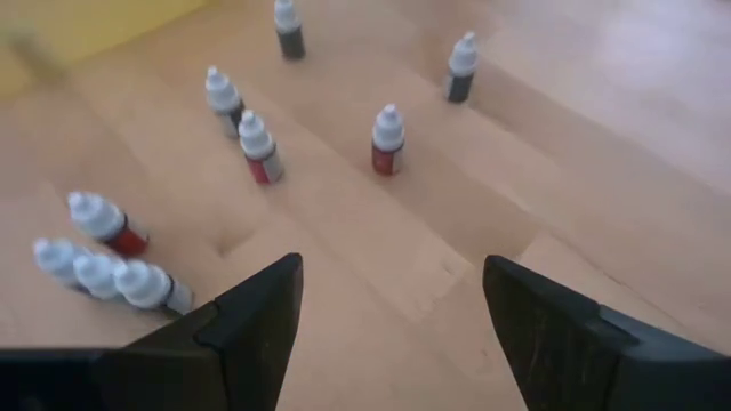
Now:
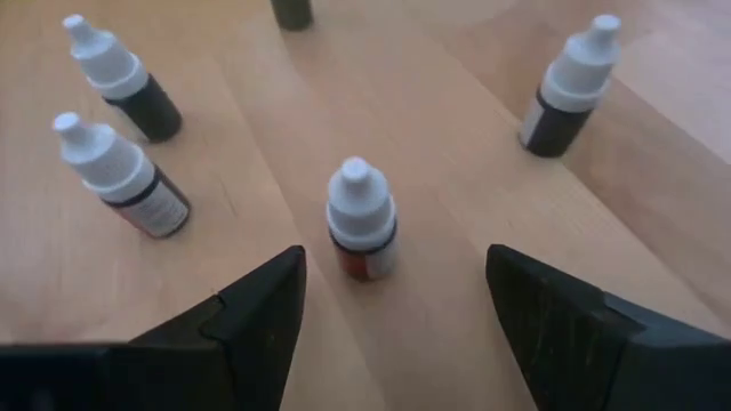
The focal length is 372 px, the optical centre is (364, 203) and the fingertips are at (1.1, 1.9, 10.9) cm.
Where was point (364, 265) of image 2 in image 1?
[388, 160]
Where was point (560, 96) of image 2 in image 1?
[458, 70]
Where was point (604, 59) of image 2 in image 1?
[472, 49]
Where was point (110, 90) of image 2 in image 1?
[226, 107]
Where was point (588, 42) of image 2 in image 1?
[464, 44]
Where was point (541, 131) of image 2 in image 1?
[454, 89]
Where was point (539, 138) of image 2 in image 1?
[453, 93]
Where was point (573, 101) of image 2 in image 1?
[465, 70]
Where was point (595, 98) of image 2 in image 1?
[474, 67]
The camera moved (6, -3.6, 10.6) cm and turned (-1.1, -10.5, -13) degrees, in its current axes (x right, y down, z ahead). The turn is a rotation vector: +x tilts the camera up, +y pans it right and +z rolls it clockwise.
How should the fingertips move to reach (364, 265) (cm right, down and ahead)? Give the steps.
Match in image 1: (388, 160)
Lens distortion: small
With the camera's turn undone = (388, 160) rotated by (1.1, 10.5, 13) degrees = (468, 166)
Shift in x = 468 - 364 = 104 px
Pixels from centre = 468 - 364 = 104 px
Depth = (focal length * move right - pixels from centre * move ahead) / shift = (372 * 6 - 104 * 10.6) / 104 = (2232 - 1102.4) / 104 = 1129.6 / 104 = 10.9 cm
Right of the camera = (x - centre x) * depth / focal length = (364 - 364) * 10.9 / 372 = 0.0 cm
Down from the camera = (y - centre y) * depth / focal length = (265 - 203) * 10.9 / 372 = 1.8 cm
From the fingertips = (right, down, depth) - fingertips = (0.0, 1.8, 10.9) - (1.1, 1.9, 10.9) = (-1.1, -0.1, 0.0) cm
Would the fingertips close on that exact spot? yes
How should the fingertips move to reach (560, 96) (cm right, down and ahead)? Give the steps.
Match in image 1: (458, 70)
Lens distortion: small, but the shift is too small to rely on once the turn is undone
Depth ≈ 11.0 cm
Right of the camera = (x - centre x) * depth / focal length = (560 - 364) * 11.0 / 372 = 5.8 cm
Down from the camera = (y - centre y) * depth / focal length = (96 - 203) * 11.0 / 372 = -3.2 cm
From the fingertips = (right, down, depth) - fingertips = (5.8, -3.2, 11.0) - (1.1, 1.9, 10.9) = (4.7, -5.1, 0.1) cm
Would the fingertips close on that exact spot? no
